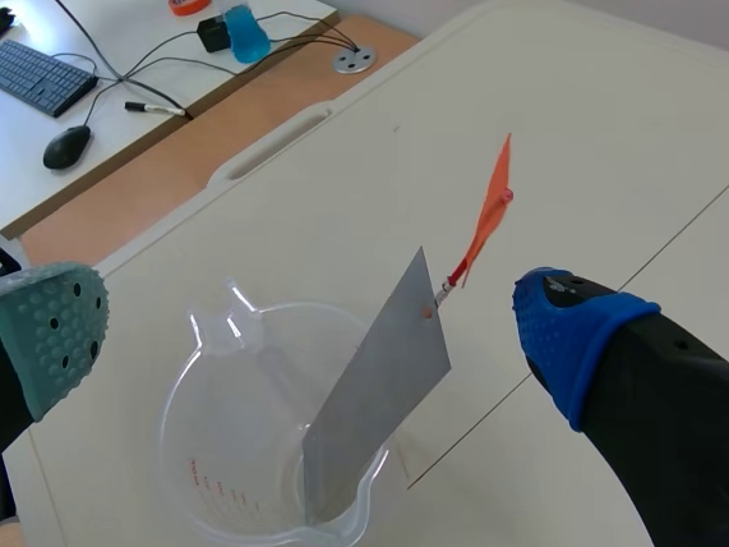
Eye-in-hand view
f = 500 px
the point at (346, 207) depth: 349 millimetres.
the point at (710, 19) z distance from camera: 467 millimetres.
viewer distance to the point at (231, 418): 277 millimetres.
